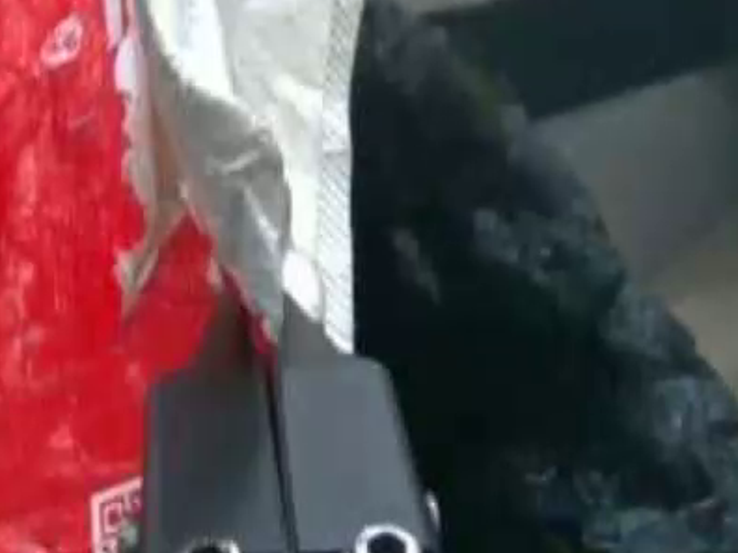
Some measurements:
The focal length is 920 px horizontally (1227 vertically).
> The surface at (x=705, y=231) is how far from the camera (meters)? Return JSON.
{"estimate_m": 1.243}
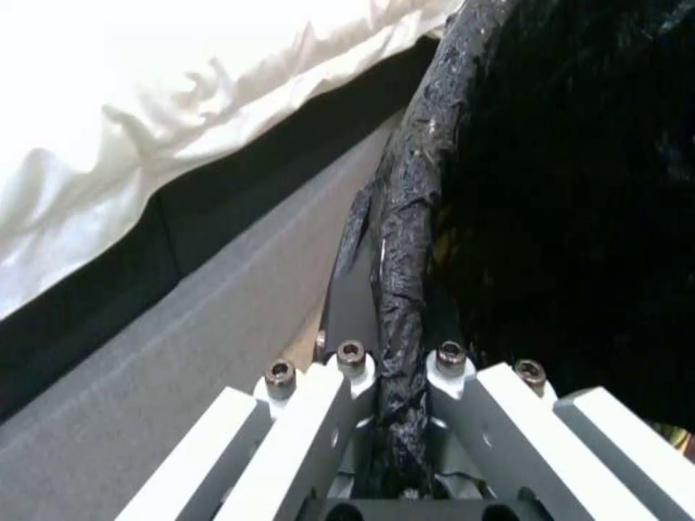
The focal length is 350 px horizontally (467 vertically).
> The surface at (x=234, y=210) is how far from the camera (meters)? Return JSON.
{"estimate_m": 0.461}
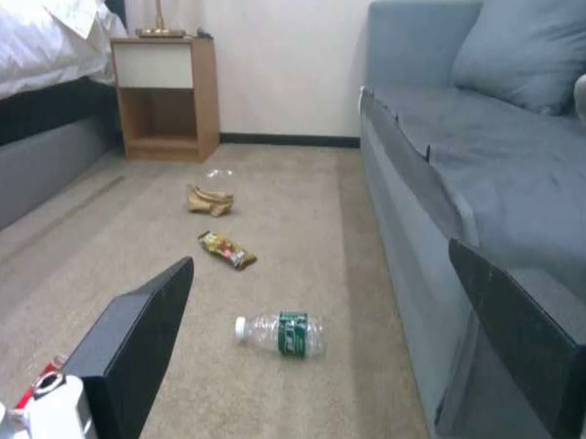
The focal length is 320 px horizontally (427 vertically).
> The surface at (x=61, y=102) is how far from the camera (meters)? Return JSON.
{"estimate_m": 1.307}
